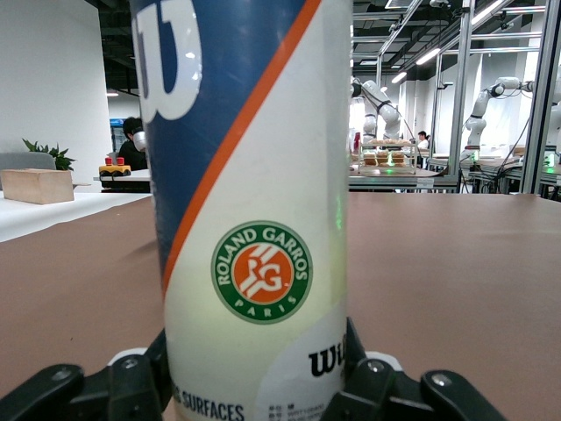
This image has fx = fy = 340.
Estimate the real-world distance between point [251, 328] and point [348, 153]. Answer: 6.5cm
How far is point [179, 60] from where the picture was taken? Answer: 9.1cm
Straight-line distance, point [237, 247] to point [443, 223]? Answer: 69.3cm
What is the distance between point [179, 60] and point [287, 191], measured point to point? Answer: 4.6cm
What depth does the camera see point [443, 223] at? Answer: 70.1cm
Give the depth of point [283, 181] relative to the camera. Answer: 9.7cm
